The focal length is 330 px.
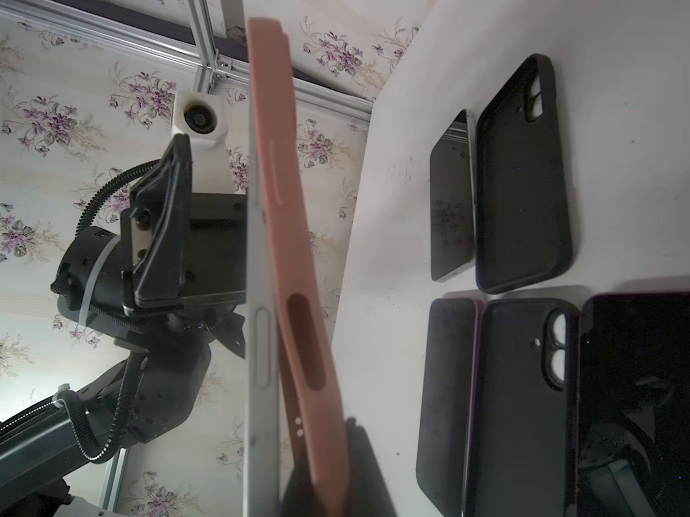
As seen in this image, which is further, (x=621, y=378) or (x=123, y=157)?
(x=123, y=157)

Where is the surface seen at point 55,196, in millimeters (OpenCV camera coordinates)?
(-608, -120, 650)

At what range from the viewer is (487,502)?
0.204m

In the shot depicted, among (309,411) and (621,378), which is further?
(621,378)

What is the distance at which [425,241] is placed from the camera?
365 mm

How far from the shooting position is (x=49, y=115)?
653 mm

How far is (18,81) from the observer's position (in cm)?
64.0

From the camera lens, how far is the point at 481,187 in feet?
0.898

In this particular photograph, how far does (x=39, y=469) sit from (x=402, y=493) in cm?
33.2

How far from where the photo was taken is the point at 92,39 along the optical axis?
2.207 ft

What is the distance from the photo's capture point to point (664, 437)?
126mm

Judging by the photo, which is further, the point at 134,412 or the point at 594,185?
the point at 134,412

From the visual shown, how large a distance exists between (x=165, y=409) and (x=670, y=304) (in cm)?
32.1

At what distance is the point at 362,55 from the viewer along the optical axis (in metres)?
0.665

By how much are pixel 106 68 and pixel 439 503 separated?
3.030ft

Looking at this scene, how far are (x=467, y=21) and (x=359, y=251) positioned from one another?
362mm

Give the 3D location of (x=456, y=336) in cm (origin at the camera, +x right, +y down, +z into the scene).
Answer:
(8.7, 5.7, 26.1)

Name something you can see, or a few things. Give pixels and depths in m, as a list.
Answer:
- pink phone case [289, 221]: 0.084 m
